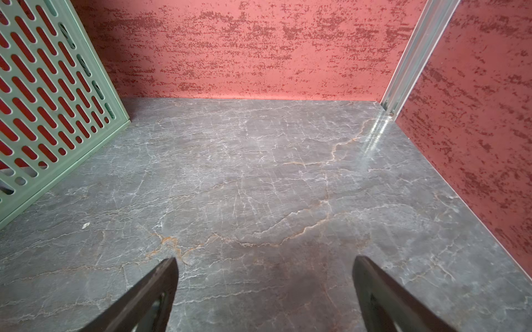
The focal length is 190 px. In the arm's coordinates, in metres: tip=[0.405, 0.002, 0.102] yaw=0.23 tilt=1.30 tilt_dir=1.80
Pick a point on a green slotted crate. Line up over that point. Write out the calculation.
Green slotted crate: at (63, 113)
Where the gripper would land: (263, 313)
Error right in the picture ≈ -0.257 m
Error up in the picture ≈ 0.177 m
Picture right, in the arm's axes = (cos(yaw), sin(yaw)) = (cos(0.23), sin(0.23)) = (0.974, 0.228)
Picture up, in the arm's axes = (-sin(yaw), cos(yaw)) = (-0.228, 0.974)
Move = error right × picture right + error up × picture up = -0.257 × (0.974, 0.228) + 0.177 × (-0.228, 0.974) = (-0.291, 0.114) m
New position = tip + move = (0.405, 0.002) + (-0.291, 0.114) = (0.114, 0.116) m
Length of the move = √((-0.291)² + 0.114²) = 0.313 m
Already lined up (within 0.02 m)? 0.313 ≥ 0.02, so no
